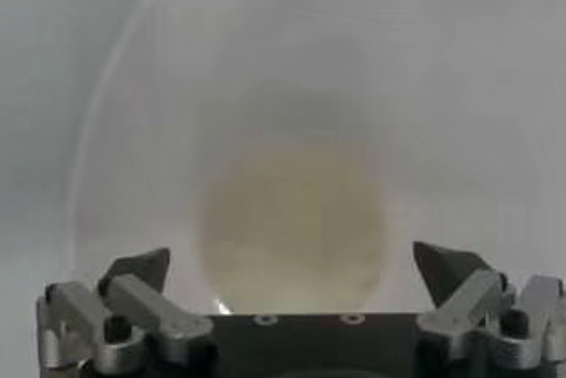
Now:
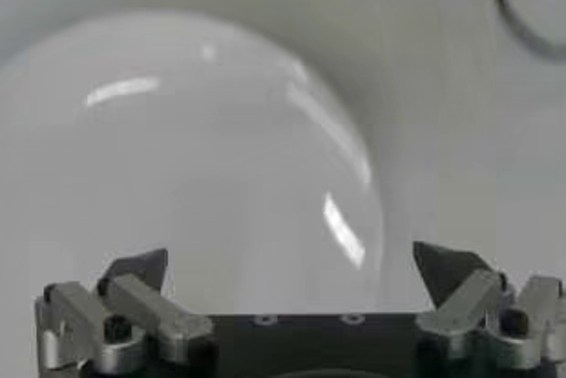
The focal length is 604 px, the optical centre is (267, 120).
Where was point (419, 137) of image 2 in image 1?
out of view
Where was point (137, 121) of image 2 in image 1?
[376, 33]
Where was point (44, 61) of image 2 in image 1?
out of view
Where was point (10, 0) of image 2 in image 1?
out of view
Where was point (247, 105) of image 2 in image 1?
out of view
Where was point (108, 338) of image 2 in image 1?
on the gripper
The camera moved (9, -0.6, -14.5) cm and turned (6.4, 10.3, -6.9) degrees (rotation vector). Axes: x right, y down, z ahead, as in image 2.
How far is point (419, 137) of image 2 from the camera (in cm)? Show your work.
Match in image 1: out of view, so can't triangulate
Depth by eye ≈ 48.5 cm
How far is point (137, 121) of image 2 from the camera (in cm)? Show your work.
Match in image 1: (376, 33)
Lens distortion: small
With the camera's turn undone = (376, 33) rotated by (-6.4, -10.3, 6.9) degrees = (271, 109)
Shift in x = 271 − 137 = 134 px
Pixels from centre = 271 − 267 = 4 px
Depth = (focal length × move right − pixels from centre × move ahead) ÷ shift = (604 × 9 − 4 × (-14.5)) ÷ 134 = (5436 − (-58)) ÷ 134 = 5494 ÷ 134 = 41.0 cm
